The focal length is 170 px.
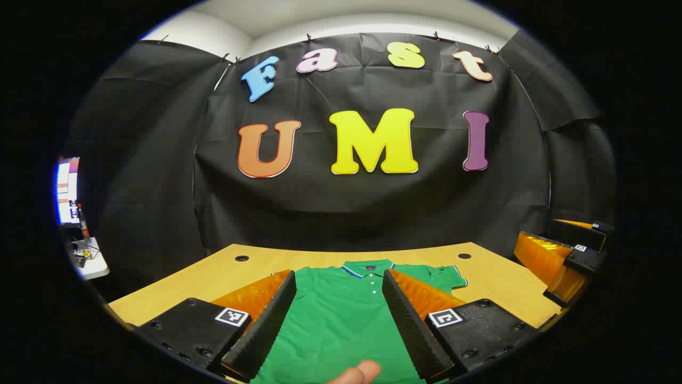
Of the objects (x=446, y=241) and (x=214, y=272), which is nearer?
(x=214, y=272)

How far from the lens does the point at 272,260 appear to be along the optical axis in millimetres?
498

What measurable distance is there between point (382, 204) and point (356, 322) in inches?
18.49

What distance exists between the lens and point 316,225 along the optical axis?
25.54 inches

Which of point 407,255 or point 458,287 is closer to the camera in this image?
point 458,287

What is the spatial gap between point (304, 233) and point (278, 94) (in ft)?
2.40

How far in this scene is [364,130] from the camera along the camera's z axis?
2.017ft

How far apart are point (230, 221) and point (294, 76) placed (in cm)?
84.9

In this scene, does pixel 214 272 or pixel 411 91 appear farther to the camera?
pixel 411 91

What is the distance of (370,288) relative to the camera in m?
0.35

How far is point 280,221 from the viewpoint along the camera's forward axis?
654 millimetres

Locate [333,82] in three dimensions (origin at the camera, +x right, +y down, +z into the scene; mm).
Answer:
(-32, -568, 610)

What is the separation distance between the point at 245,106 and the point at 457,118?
3.260ft

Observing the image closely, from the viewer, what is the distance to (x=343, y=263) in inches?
19.78

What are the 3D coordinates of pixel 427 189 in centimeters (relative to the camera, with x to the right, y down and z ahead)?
(33.5, -2.5, 60.3)

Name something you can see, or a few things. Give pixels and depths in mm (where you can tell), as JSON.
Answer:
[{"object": "wooden table", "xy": [495, 288]}, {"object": "green polo shirt", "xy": [341, 319], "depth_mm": 248}, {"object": "screen", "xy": [69, 192]}]

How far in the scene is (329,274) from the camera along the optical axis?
418 mm

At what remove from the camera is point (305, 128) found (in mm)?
647
